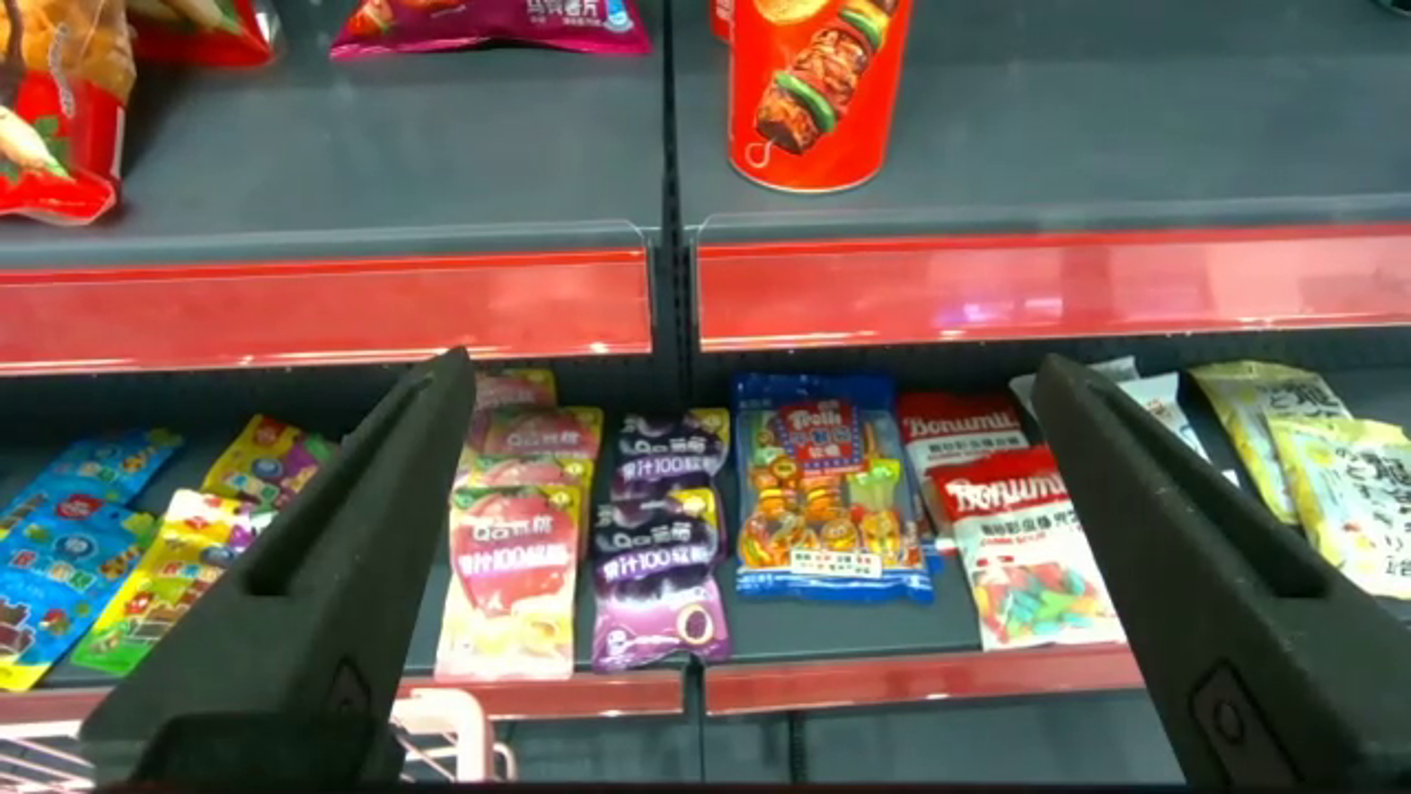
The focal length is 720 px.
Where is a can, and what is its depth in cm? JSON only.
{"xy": [816, 47], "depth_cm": 24.0}
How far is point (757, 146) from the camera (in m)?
0.275
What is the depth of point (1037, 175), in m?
0.276
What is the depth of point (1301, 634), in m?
0.072
